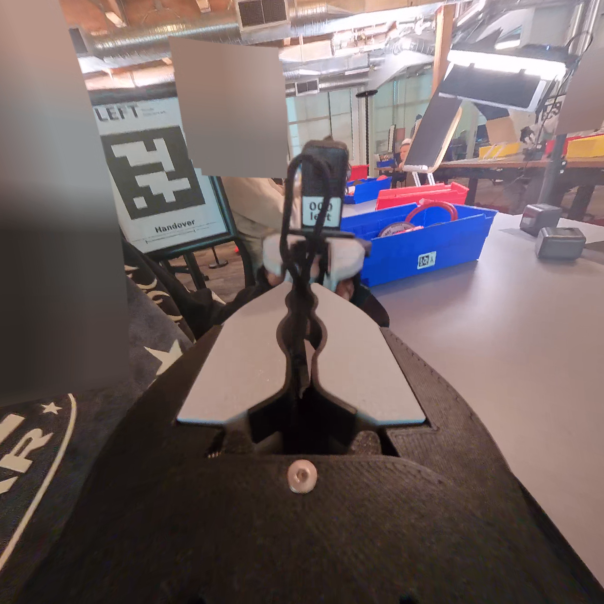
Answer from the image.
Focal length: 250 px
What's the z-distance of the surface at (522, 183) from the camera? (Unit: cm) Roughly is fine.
~217cm
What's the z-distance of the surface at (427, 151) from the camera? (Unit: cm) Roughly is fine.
~112cm
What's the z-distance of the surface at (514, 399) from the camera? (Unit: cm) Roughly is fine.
~26cm
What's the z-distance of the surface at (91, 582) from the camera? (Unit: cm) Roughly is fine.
~4cm
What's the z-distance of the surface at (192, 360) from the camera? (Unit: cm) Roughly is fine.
~8cm
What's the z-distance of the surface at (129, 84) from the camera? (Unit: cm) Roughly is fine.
~423cm
